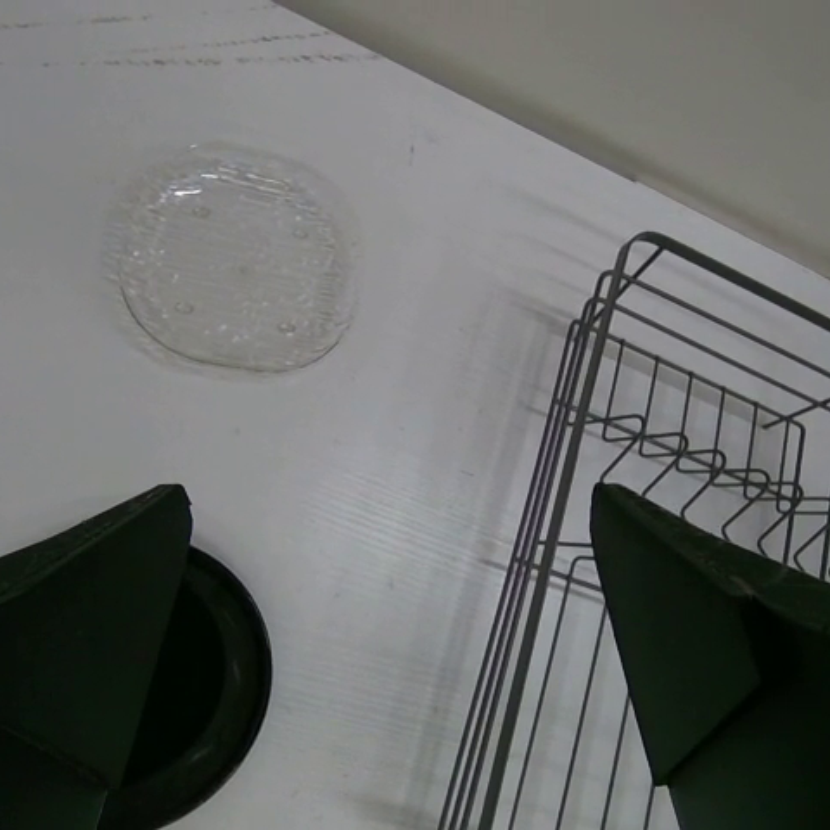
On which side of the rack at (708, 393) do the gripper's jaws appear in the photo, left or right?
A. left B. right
A
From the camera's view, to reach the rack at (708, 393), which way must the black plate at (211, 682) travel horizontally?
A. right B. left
A
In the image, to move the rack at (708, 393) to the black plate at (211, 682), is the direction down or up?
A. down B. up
A
